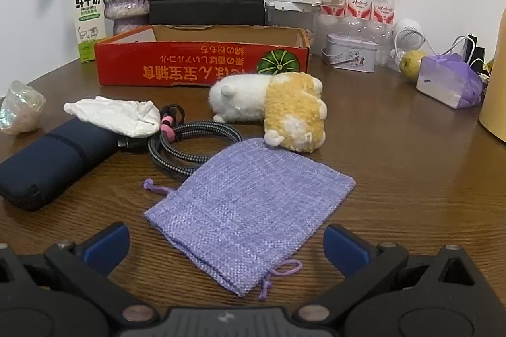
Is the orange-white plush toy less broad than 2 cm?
no

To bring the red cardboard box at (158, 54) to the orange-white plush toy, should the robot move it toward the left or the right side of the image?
right

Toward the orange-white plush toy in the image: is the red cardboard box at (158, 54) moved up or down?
down

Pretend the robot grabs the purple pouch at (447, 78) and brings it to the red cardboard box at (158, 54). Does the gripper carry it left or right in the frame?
left

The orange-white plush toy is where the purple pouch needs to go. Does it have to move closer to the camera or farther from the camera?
closer

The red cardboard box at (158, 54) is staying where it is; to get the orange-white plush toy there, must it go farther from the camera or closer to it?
farther

